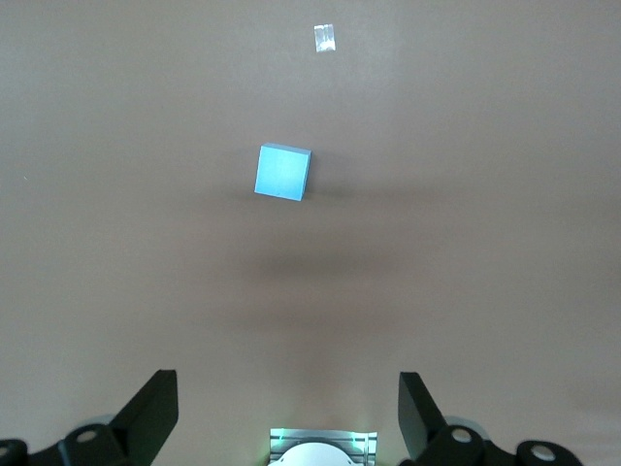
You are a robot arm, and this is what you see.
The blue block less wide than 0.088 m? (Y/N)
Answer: Y
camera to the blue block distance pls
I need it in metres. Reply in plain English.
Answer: It's about 0.473 m away.
